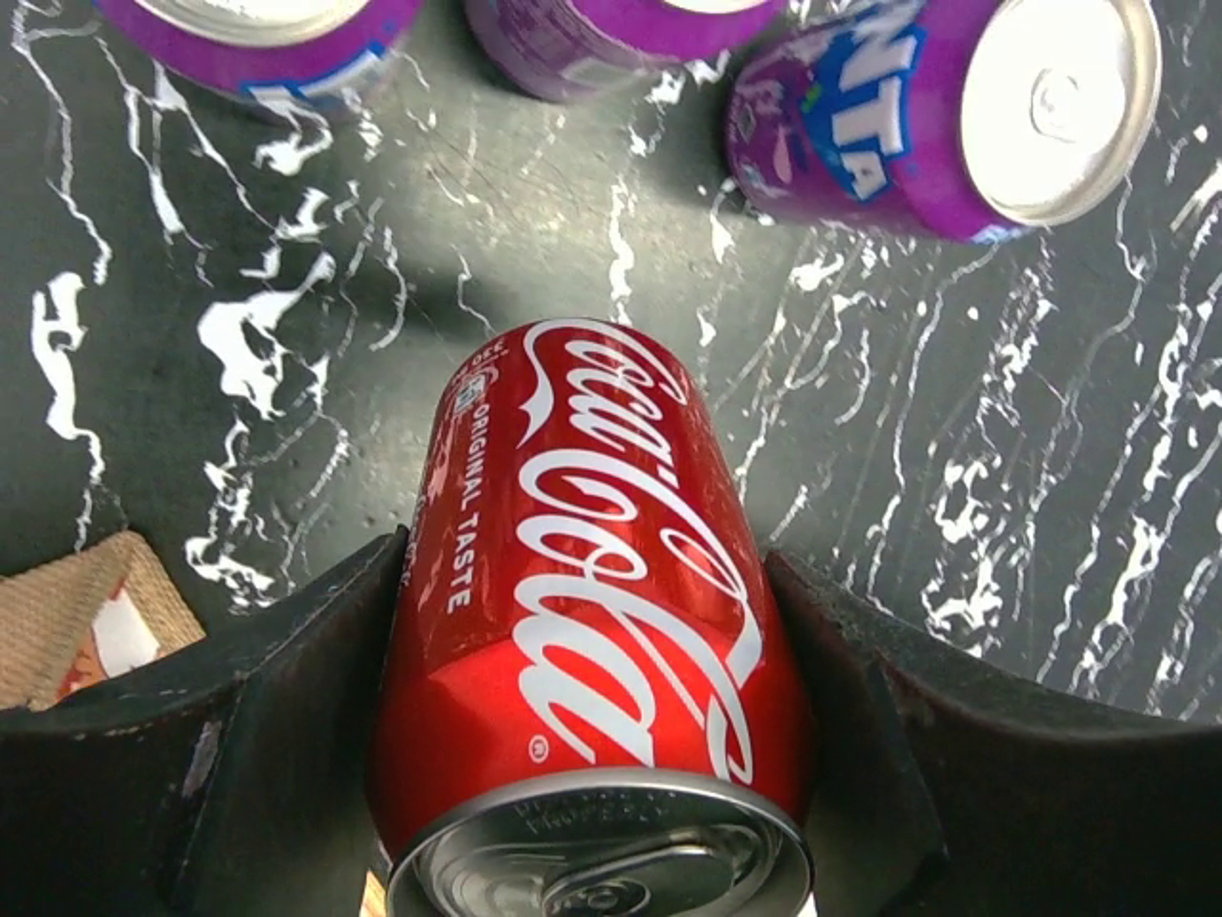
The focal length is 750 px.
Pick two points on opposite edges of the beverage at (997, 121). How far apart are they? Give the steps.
True span ≈ 11.8 cm
Opposite edges: (728, 121), (1152, 121)
Apparent span = 1152 − 728 = 424 px
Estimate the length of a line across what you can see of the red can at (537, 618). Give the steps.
True span ≈ 5.3 cm
Opposite edges: (398, 618), (778, 618)
Apparent span = 778 − 398 = 380 px
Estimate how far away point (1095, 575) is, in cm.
39.3
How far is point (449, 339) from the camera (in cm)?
25.8
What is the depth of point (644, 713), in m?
0.08
